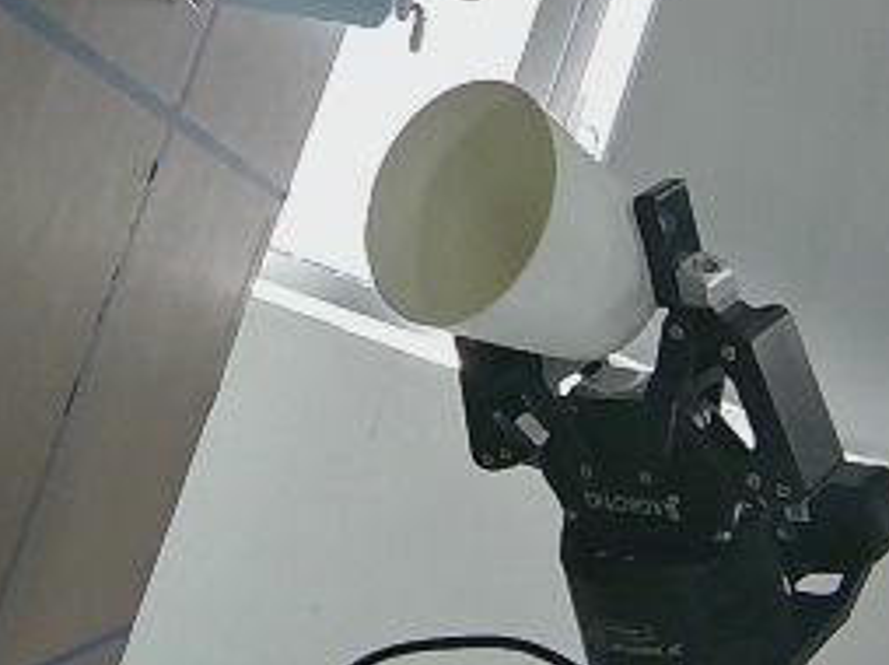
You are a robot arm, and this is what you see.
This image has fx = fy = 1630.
To pick up the white cup at (502, 229), how wide is it across? In cm, please. A rough figure will do. Answer in a sentence.
Answer: The white cup at (502, 229) is approximately 10 centimetres in width.
In this picture, how far from the camera is the white cup at (502, 229)? In cm, please. A rough figure will do. Answer in a sentence.
Answer: Along the camera's viewing axis, the white cup at (502, 229) is 56 centimetres out.
